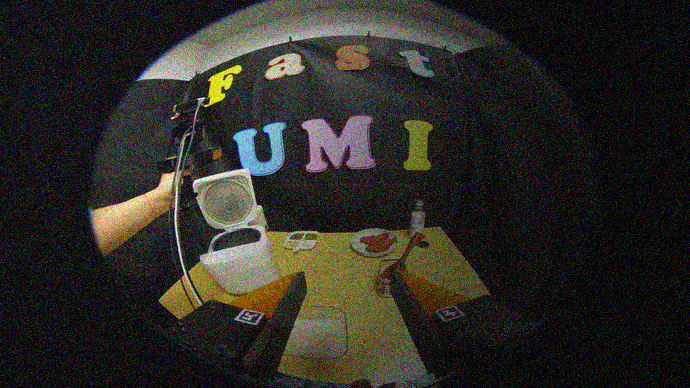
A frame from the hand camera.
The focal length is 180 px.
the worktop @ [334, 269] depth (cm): 56
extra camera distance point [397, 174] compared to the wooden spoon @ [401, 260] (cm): 43
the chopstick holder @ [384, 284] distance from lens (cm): 39
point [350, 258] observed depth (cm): 61
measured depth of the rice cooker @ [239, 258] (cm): 37
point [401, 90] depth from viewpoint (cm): 72
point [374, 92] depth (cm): 72
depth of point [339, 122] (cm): 77
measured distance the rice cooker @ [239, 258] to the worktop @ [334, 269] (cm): 32
